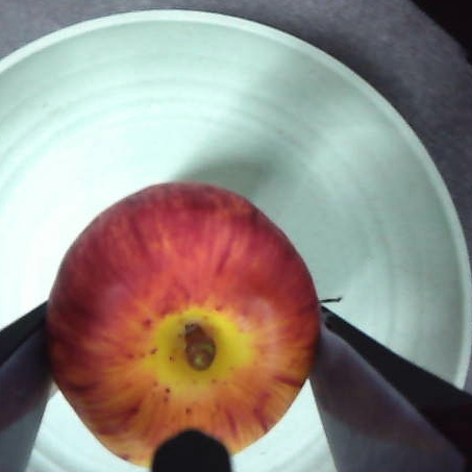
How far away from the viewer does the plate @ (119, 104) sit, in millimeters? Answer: 173 millimeters
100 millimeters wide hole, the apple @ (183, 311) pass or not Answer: Yes
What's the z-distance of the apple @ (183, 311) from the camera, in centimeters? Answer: 10.0 centimeters
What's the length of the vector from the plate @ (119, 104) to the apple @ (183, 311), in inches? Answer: 3.9 inches
